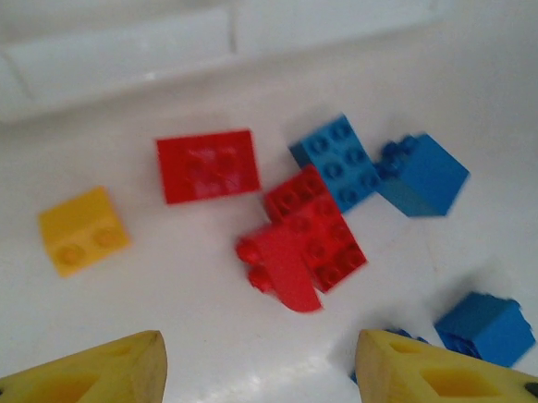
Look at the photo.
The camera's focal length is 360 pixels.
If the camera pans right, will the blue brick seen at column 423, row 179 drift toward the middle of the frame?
yes
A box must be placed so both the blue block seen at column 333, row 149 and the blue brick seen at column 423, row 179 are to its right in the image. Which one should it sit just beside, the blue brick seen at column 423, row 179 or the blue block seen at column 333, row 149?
the blue block
